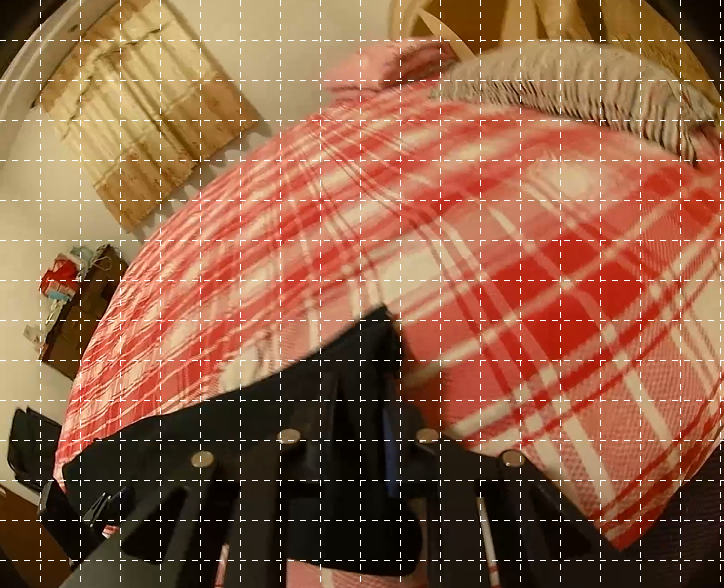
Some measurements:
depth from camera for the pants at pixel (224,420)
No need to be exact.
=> 8 inches.
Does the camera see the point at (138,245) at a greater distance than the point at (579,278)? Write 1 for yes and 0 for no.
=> 1
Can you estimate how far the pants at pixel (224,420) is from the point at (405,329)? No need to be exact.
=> 7 inches.
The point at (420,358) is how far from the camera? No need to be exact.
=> 6 inches.
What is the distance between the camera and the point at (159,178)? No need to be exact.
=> 68 inches.
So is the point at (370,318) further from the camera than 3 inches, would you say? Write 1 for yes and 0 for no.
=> 1
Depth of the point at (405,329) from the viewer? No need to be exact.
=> 7 inches.
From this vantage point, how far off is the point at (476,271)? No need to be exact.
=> 7 inches.
